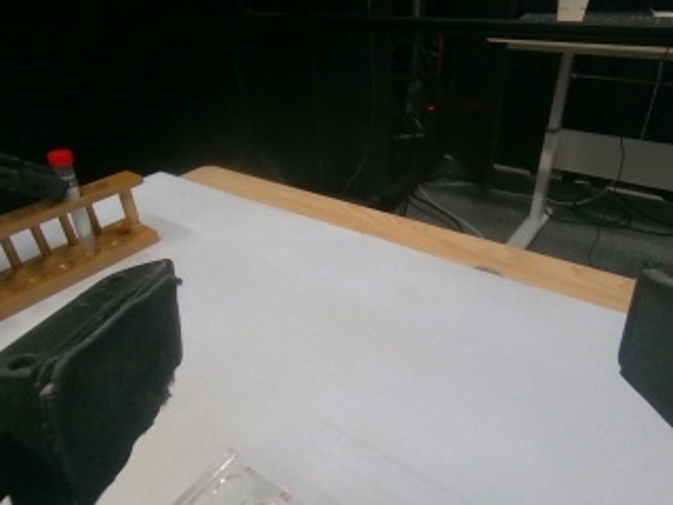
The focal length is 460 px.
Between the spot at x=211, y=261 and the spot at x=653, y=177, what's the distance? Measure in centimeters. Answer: About 159.4 centimeters apart.
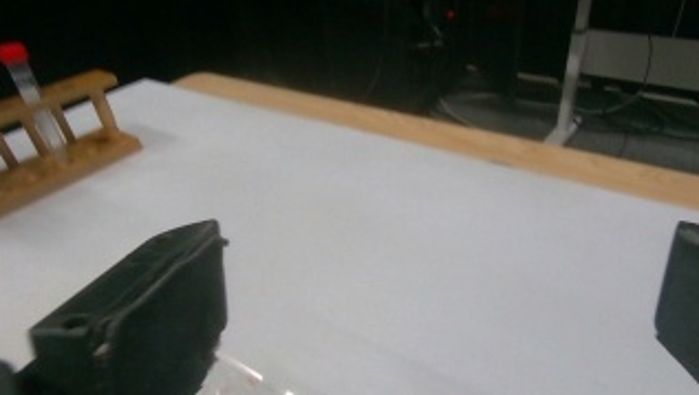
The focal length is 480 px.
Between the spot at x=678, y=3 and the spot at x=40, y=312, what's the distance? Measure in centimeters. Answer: About 194.2 centimeters apart.
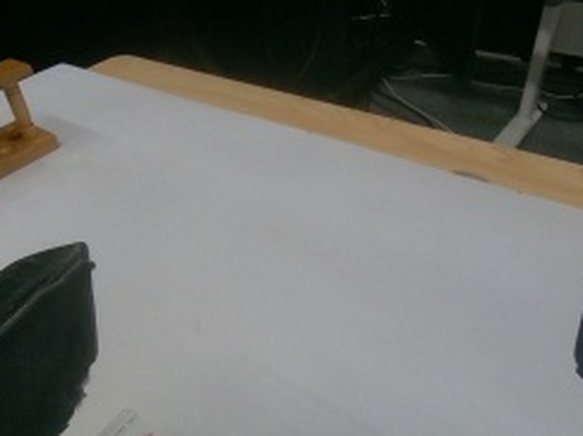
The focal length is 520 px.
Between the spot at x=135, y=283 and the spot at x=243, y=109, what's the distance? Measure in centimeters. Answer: About 30.4 centimeters apart.
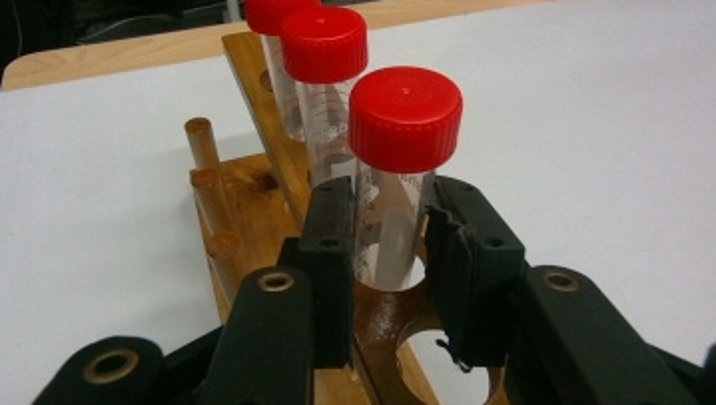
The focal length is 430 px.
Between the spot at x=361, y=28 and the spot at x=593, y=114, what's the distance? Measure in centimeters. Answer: About 26.8 centimeters apart.
